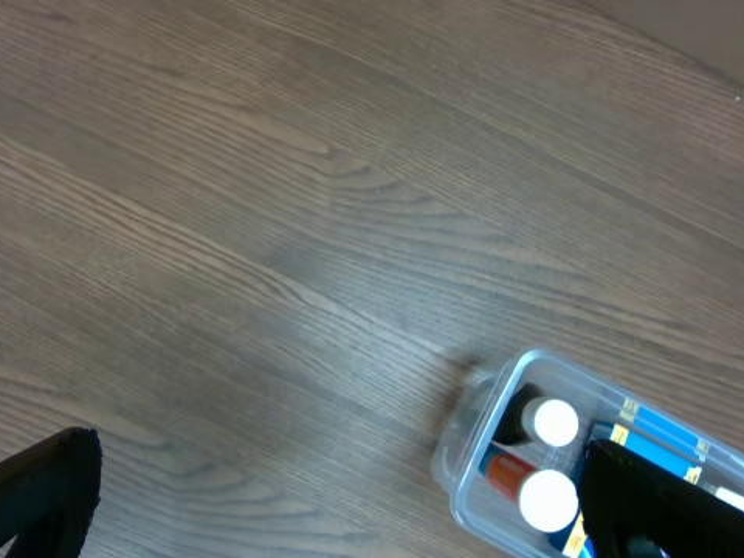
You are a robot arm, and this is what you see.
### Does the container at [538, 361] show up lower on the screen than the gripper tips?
No.

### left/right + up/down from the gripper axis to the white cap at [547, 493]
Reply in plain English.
The in-plane displacement from the gripper axis to the white cap at [547, 493] amounts to 4.8 inches to the right and 6.6 inches down.

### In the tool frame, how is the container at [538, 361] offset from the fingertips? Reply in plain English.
The TCP reaches the container at [538, 361] after a tool-frame translation of 5.5 inches to the right, 5.2 inches down and 8.5 inches forward.

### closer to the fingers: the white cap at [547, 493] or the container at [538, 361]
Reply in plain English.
The jaws are nearer to one of the white cap at [547, 493] and the container at [538, 361], namely the white cap.

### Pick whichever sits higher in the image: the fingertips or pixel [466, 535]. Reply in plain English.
The fingertips are higher in the image.

